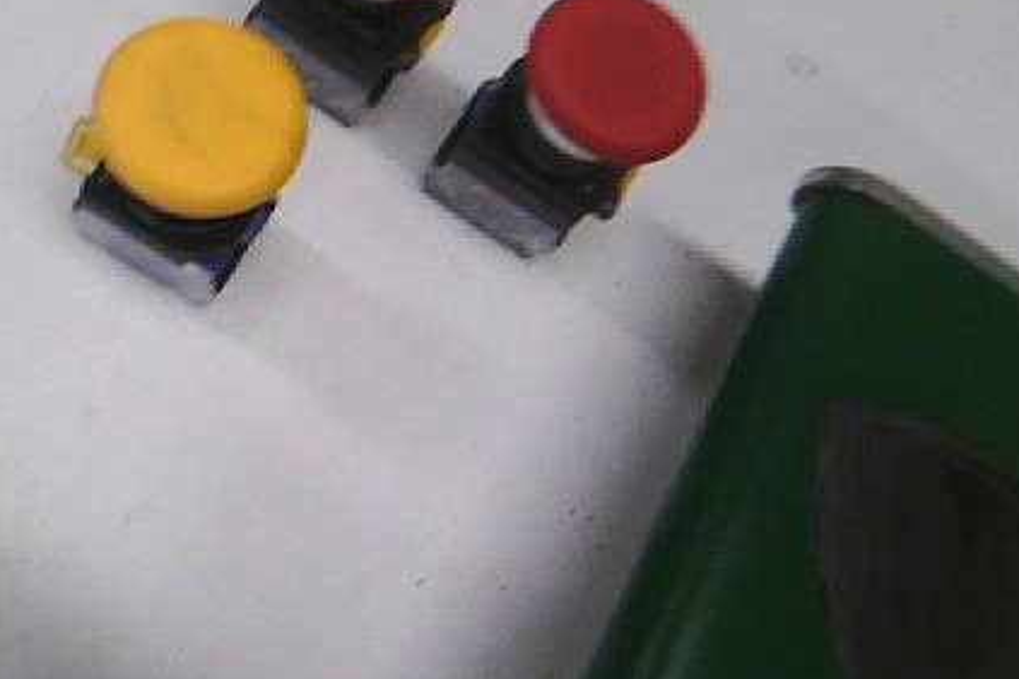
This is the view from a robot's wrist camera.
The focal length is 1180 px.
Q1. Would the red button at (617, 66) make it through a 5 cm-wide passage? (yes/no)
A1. yes

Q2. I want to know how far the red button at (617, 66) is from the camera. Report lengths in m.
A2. 0.237 m

